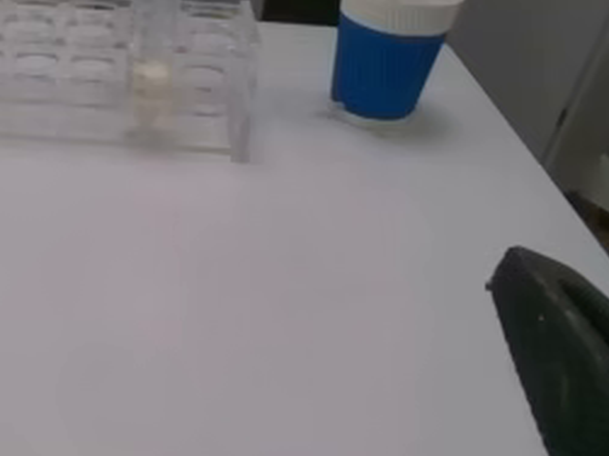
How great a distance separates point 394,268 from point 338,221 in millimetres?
46

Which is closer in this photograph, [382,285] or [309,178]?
[382,285]

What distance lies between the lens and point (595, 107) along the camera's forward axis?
1787 mm

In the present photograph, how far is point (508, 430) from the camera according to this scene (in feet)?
1.16

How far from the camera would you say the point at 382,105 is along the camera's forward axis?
1.837ft

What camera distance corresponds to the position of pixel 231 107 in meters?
0.51

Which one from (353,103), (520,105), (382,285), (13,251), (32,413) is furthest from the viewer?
(520,105)

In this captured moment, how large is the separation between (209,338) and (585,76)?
4.884ft

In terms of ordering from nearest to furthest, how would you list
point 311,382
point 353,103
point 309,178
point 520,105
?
point 311,382
point 309,178
point 353,103
point 520,105

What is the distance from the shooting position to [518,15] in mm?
1674

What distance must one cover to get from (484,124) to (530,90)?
1.20 metres

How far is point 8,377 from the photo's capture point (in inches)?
12.38

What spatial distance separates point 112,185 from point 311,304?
0.14 m

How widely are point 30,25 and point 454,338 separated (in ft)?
1.06

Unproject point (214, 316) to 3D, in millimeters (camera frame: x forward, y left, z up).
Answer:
(375, 43, -42)

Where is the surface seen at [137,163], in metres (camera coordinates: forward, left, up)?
(0.475, 0.102, 0.039)

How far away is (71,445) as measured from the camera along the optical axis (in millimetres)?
294

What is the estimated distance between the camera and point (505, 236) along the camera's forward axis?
482 mm

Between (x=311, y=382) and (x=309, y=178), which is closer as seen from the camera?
(x=311, y=382)

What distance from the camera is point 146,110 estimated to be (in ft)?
1.58

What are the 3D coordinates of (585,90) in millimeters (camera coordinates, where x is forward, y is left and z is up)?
(1719, -531, 261)

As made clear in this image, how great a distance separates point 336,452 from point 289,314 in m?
0.08
